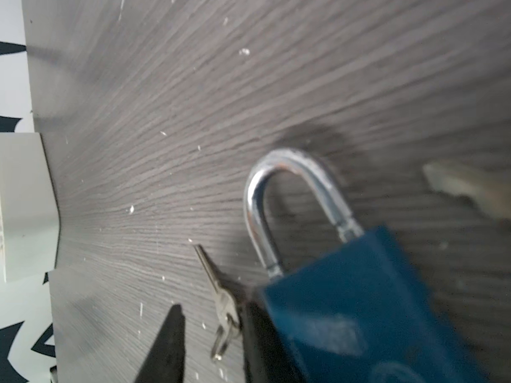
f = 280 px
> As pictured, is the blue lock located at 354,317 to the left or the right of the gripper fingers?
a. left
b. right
b.
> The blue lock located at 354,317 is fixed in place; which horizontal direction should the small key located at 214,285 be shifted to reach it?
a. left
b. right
b.
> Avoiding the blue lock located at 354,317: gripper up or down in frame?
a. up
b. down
b.
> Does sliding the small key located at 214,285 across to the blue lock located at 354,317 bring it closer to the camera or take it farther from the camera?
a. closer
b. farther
a.
